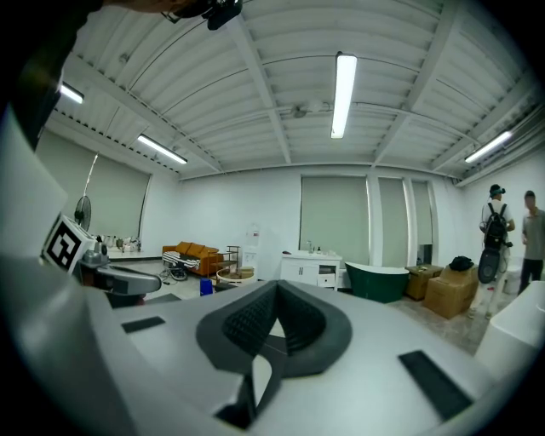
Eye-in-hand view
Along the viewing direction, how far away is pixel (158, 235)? about 331 centimetres
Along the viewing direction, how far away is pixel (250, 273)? about 199 centimetres
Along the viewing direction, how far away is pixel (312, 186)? about 298 centimetres
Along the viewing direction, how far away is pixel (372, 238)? about 237 centimetres
